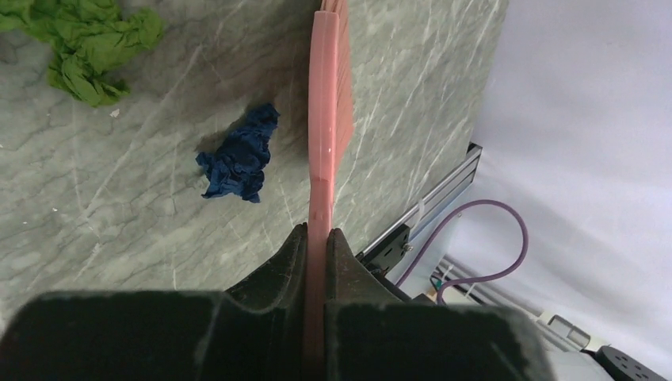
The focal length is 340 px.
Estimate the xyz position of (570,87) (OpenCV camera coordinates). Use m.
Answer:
(0.269, -0.120, 0.386)

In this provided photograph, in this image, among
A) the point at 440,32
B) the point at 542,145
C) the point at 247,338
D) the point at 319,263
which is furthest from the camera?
the point at 542,145

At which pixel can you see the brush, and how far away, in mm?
(329, 119), 134 mm

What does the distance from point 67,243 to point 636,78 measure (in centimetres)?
48.4

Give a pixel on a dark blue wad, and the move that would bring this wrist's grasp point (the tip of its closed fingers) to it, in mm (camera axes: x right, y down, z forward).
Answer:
[236, 155], offset (-46, -37, 31)

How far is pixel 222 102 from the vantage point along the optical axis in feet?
0.57

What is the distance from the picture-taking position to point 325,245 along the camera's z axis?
0.12 meters

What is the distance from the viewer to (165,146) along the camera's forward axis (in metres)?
0.16

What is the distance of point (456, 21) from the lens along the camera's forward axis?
0.30 meters

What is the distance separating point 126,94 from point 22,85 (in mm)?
31

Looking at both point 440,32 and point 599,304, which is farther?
point 599,304

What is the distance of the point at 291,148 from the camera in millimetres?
228

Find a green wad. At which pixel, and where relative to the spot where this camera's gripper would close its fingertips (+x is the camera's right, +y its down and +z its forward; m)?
(87, 44), offset (-0.075, -0.066, -0.039)

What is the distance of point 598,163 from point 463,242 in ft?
0.96

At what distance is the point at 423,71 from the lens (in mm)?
301

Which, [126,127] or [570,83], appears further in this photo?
[570,83]

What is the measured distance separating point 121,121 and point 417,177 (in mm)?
323

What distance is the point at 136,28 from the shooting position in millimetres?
118

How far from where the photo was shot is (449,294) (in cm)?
69.0

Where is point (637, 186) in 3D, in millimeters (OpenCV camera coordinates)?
(351, -8, 392)
